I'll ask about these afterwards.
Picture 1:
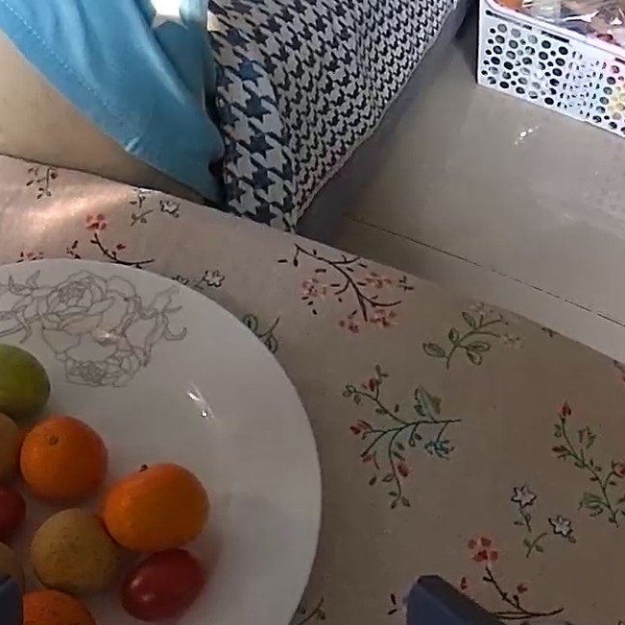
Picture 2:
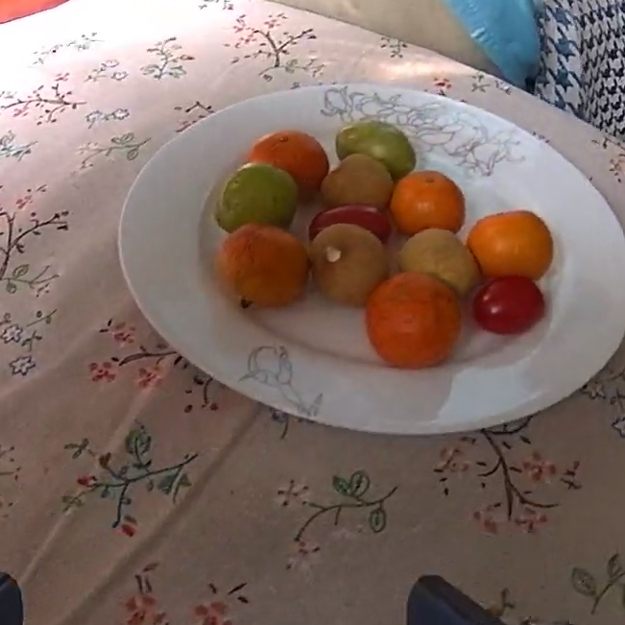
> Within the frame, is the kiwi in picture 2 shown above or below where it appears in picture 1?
Above
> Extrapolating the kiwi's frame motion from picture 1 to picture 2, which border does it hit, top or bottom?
Top
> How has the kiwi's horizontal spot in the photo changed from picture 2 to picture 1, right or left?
Left
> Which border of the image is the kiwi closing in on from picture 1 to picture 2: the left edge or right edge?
Right edge
